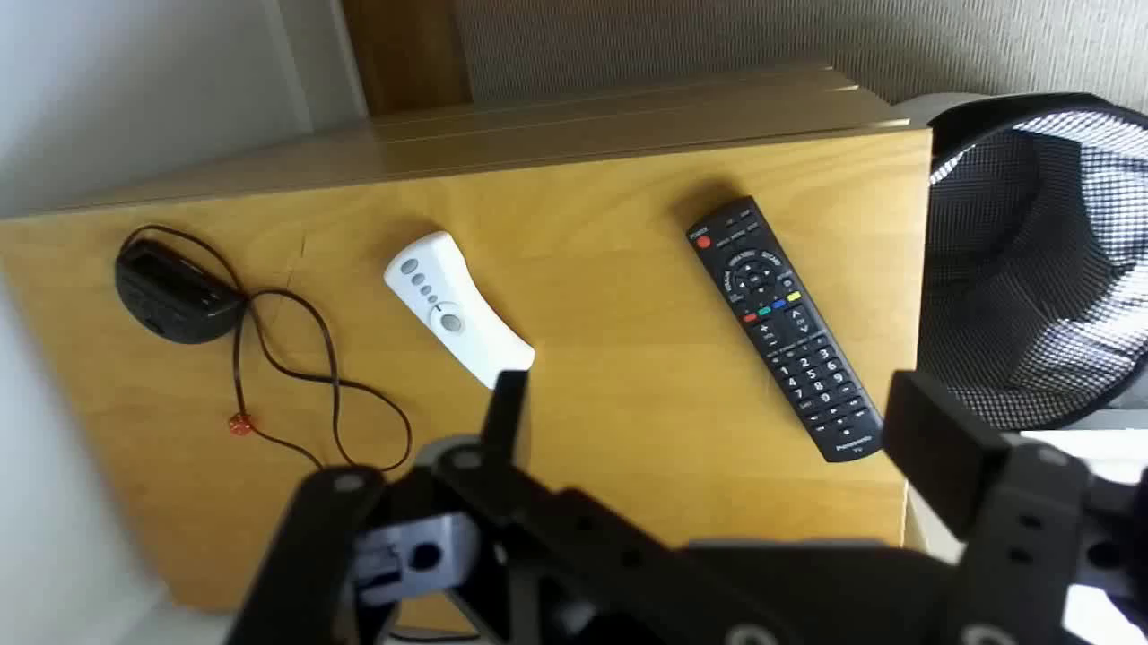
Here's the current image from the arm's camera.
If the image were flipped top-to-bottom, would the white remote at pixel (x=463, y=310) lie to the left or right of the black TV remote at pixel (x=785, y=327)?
Left
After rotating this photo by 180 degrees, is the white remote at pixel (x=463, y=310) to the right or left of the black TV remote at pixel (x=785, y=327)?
Right
